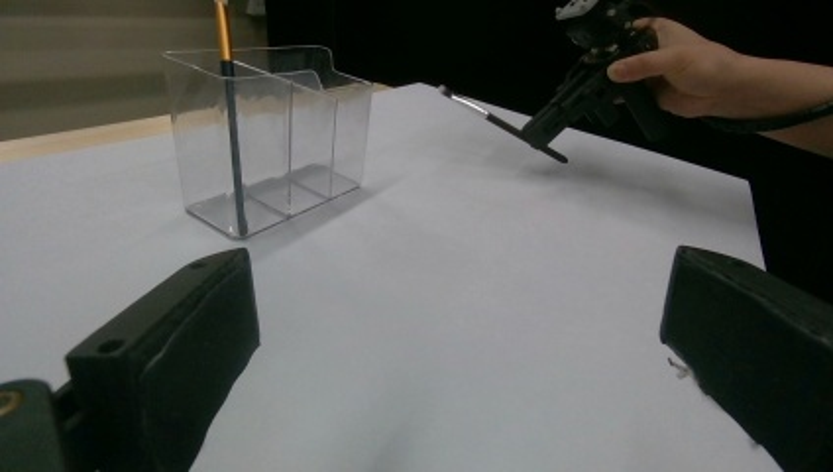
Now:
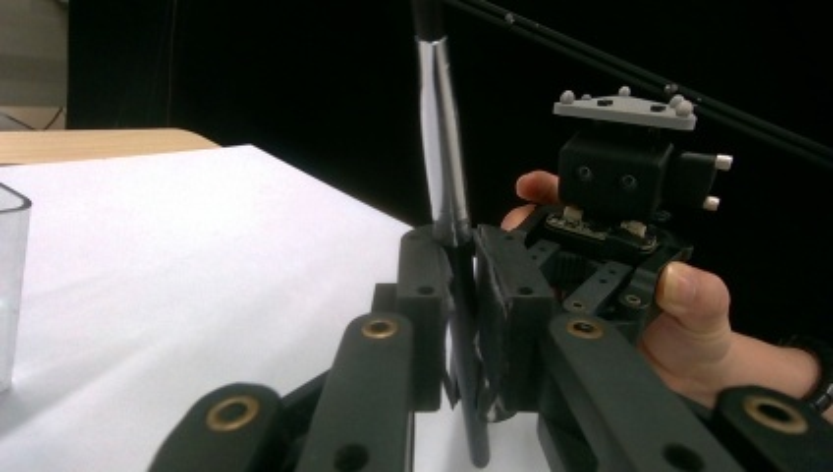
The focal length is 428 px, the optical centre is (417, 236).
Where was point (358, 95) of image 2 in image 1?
[494, 30]
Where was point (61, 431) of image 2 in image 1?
[390, 199]
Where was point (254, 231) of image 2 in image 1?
[444, 127]
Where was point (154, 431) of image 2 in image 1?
[428, 202]
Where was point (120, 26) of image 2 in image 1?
[300, 20]
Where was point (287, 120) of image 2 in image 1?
[434, 69]
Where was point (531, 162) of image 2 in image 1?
hidden
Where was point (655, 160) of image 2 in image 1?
moved
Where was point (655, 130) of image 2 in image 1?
moved
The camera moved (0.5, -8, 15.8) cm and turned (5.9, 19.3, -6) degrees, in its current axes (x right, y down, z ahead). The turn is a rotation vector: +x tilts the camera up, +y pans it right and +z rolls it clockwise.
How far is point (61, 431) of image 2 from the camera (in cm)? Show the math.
In image 1: (390, 199)
Lens distortion: small
With the camera's turn undone = (390, 199) rotated by (-5.9, -19.3, 6) degrees = (239, 231)
Disparity in y = 231 - 431 = -200 px
Pixels from centre = 231 - 236 = -5 px
Depth = (focal length * move down - pixels from centre * move ahead) / disparity = (428 * (-8) - (-5) * 15.8) / (-200) = (-3424 - (-79)) / (-200) = -3345 / (-200) = 16.7 cm
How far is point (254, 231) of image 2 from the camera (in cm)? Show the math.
In image 1: (444, 127)
Lens distortion: small
With the camera's turn undone = (444, 127) rotated by (-5.9, -19.3, 6) degrees = (307, 166)
Disparity in y = 166 - 231 = -65 px
Pixels from centre = 166 - 236 = -70 px
Depth = (focal length * move down - pixels from centre * move ahead) / disparity = (428 * (-8) - (-70) * 15.8) / (-65) = (-3424 - (-1106)) / (-65) = -2318 / (-65) = 35.7 cm
